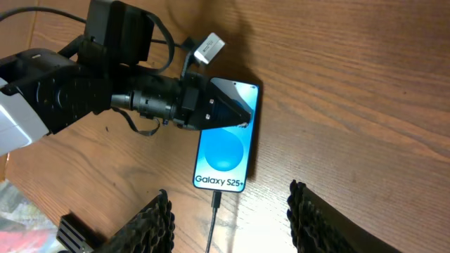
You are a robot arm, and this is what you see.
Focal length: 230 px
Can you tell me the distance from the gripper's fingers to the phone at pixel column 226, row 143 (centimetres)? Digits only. 23.0
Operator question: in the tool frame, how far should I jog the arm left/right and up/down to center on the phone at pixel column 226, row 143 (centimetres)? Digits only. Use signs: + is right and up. [0.3, -8.6]
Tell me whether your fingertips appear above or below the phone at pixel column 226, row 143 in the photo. below
